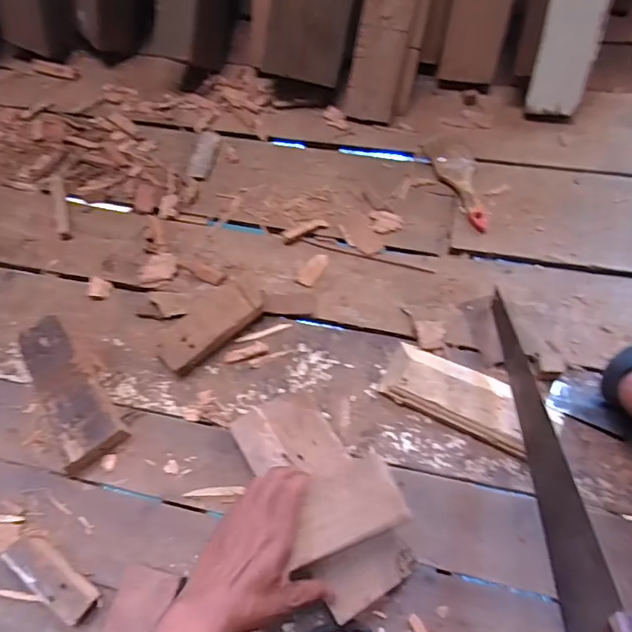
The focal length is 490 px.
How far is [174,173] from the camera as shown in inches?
33.87

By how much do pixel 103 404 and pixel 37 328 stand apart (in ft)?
0.507

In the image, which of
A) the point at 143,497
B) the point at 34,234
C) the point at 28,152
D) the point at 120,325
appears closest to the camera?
the point at 143,497

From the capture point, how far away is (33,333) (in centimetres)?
70.8

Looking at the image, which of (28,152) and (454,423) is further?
(28,152)

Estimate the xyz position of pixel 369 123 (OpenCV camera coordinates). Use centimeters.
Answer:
(9.6, -34.3, 88.2)

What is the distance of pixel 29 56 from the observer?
1013 mm

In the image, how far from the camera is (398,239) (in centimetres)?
77.0

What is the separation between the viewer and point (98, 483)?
64.1 centimetres

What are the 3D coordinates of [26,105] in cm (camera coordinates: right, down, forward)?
(-56.2, -40.8, 95.9)

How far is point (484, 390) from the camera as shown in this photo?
64.4 centimetres

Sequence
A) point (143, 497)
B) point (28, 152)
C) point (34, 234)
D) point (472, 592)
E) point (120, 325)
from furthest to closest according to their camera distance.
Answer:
point (28, 152) > point (34, 234) > point (120, 325) > point (143, 497) > point (472, 592)

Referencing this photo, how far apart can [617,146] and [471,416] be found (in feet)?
1.810

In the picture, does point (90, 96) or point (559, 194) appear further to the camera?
point (90, 96)

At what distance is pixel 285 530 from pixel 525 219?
0.572 meters

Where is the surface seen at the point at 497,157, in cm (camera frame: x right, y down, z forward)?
(30.7, -26.9, 83.7)

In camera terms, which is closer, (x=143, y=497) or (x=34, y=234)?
(x=143, y=497)

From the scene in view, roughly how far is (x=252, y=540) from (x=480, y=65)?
2.722ft

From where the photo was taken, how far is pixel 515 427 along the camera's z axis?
0.595m

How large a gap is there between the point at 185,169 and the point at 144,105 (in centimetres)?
19.8

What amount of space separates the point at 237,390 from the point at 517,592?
1.361ft

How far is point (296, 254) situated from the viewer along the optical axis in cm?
77.1

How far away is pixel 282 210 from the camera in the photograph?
81.0 cm
